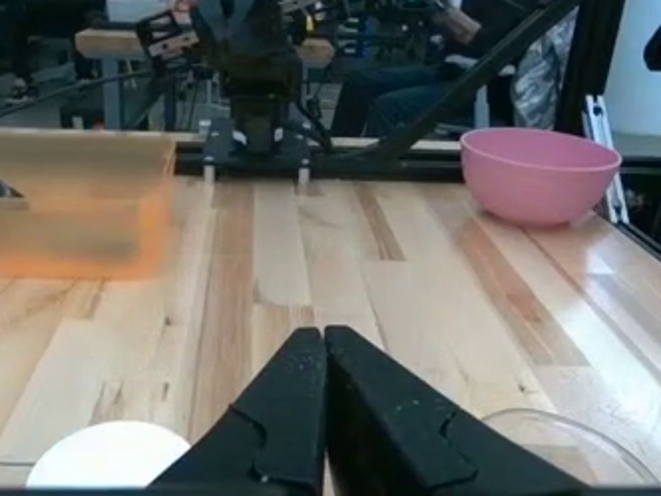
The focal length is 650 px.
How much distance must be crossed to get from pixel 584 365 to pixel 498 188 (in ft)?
0.780

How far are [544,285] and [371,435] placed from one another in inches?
19.53

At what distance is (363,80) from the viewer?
2.615 metres

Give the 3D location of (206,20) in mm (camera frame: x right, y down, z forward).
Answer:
(-107, -194, 540)

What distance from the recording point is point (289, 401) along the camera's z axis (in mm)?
76

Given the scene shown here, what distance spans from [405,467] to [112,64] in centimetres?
213.6

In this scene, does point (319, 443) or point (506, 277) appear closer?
point (319, 443)

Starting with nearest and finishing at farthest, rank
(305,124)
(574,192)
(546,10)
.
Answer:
(574,192)
(546,10)
(305,124)

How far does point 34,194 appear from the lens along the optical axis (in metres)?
0.640

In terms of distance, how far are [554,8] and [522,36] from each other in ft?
0.137

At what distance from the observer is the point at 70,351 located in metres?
0.402

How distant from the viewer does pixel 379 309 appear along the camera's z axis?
486mm

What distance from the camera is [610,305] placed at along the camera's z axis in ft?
1.701

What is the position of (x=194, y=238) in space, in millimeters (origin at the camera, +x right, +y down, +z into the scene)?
(-125, -9, 578)

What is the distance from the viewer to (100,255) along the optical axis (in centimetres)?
48.7

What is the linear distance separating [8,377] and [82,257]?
134mm

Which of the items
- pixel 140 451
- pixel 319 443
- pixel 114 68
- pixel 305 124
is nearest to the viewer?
pixel 319 443

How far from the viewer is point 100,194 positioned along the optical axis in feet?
2.131

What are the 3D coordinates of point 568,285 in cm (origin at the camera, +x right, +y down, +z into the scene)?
(19.3, 3.1, 54.6)

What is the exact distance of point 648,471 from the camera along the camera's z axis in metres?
0.352

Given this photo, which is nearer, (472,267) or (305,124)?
(472,267)

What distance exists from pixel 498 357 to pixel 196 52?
1.200 feet
